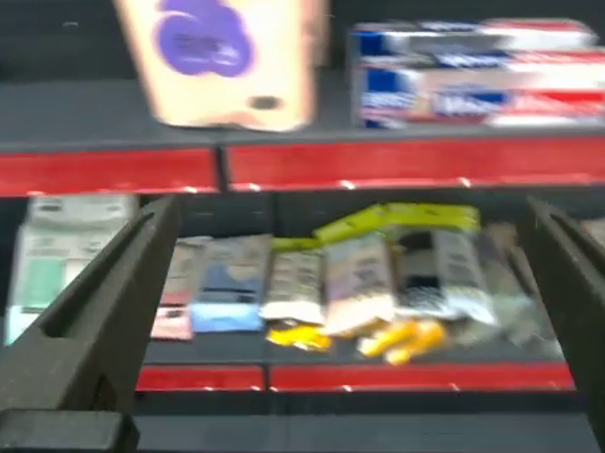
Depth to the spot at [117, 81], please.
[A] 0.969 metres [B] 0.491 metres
B
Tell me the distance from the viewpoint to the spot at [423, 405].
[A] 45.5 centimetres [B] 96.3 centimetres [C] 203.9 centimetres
B
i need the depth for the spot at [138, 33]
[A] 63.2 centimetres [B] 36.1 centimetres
B
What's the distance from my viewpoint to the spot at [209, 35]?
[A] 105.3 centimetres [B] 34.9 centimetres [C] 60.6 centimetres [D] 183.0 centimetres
B
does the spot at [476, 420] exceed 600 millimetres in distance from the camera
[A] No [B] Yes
B
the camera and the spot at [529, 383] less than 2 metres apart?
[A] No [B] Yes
B
